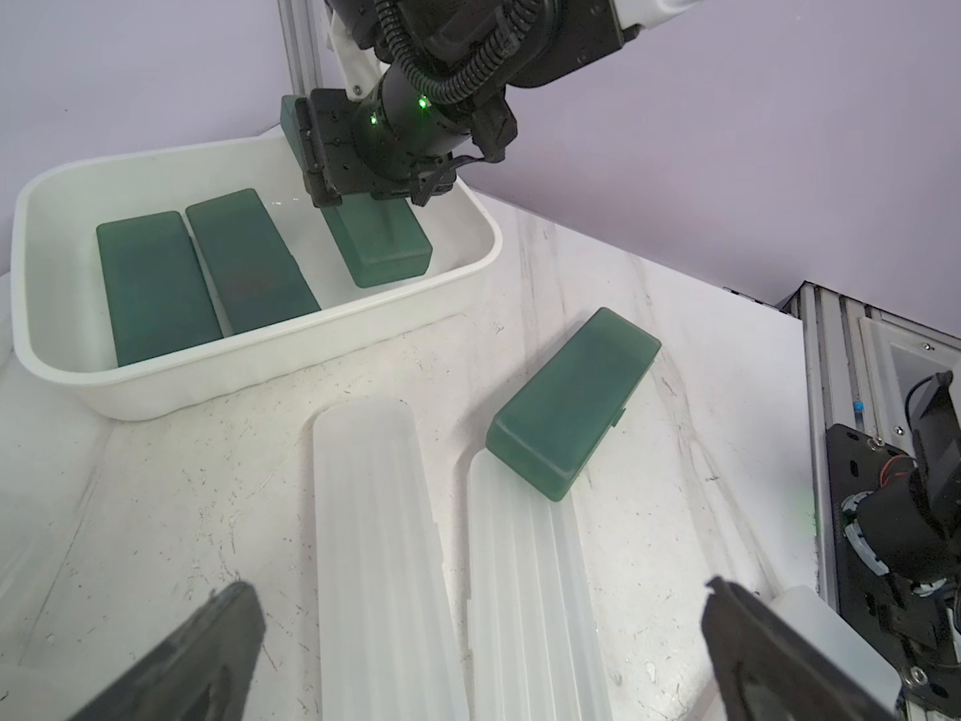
<question>Looking at the image, how far left or right of the fingertips is the white storage box at 207,382?
(A) right 20.7 centimetres
(B) left 20.7 centimetres</question>
<answer>B</answer>
<question>Approach-axis distance from fingertips to the white storage box at 207,382, please.
(A) 14.5 centimetres
(B) 22.2 centimetres
(C) 34.1 centimetres</question>
<answer>B</answer>
